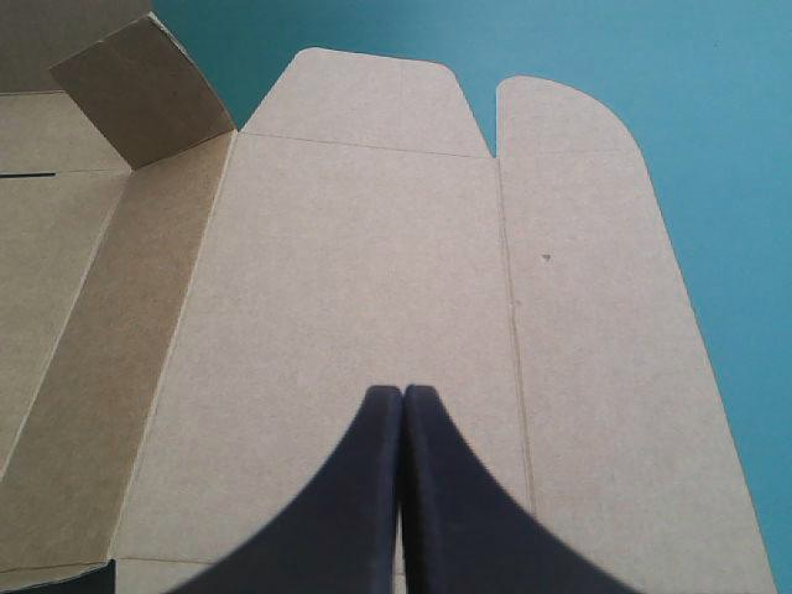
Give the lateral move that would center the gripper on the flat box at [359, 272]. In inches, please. 1 in left
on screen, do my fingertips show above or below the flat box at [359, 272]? below
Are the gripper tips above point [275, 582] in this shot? yes
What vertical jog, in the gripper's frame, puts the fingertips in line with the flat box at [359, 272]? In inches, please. 2 in down
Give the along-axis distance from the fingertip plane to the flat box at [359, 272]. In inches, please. around 9 in
